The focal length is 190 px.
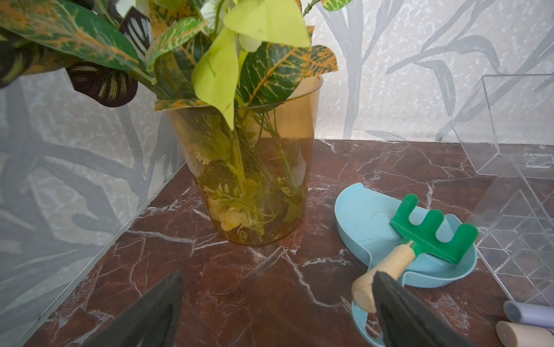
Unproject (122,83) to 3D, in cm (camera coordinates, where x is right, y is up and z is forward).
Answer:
(-11.0, 6.0, 13.9)

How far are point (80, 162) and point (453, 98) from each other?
2.221ft

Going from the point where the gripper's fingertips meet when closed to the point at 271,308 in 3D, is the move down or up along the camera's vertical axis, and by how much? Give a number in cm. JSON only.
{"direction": "down", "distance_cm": 7.4}

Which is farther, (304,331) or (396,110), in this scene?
(396,110)

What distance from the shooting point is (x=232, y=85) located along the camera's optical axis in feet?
0.317

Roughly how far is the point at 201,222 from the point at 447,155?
1.512ft

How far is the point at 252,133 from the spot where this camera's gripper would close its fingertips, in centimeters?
10.5

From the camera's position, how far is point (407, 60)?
38.3cm

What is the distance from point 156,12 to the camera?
0.112 meters

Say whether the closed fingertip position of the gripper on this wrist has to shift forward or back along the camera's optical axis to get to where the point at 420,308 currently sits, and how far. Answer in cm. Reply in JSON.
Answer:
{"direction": "back", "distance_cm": 2.6}

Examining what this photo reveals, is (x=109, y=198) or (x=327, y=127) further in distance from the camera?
(x=327, y=127)

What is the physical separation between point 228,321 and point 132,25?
0.230 meters

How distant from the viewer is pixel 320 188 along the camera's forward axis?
321 mm

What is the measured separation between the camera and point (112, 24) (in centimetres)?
11.9

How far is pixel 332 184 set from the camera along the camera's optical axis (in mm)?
327

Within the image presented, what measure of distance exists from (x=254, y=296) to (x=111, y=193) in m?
0.288

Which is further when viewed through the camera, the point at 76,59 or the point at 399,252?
the point at 399,252

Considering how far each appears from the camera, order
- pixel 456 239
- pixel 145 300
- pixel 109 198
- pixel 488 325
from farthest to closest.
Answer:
pixel 109 198, pixel 456 239, pixel 488 325, pixel 145 300

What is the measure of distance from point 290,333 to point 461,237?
0.648 feet

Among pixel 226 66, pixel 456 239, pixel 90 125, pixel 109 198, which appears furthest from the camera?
pixel 109 198

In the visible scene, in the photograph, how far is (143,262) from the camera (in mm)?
236

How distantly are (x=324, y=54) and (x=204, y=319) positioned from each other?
0.790 ft

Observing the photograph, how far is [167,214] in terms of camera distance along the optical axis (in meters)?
0.296

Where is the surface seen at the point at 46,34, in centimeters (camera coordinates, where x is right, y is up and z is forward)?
(-11.6, 6.5, 9.8)

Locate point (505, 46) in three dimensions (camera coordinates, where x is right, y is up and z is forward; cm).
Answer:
(41.7, 21.3, 35.1)

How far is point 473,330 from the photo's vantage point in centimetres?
16.8

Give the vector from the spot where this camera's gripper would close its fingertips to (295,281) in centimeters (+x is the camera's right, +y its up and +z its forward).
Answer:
(2.1, -5.8, 11.3)
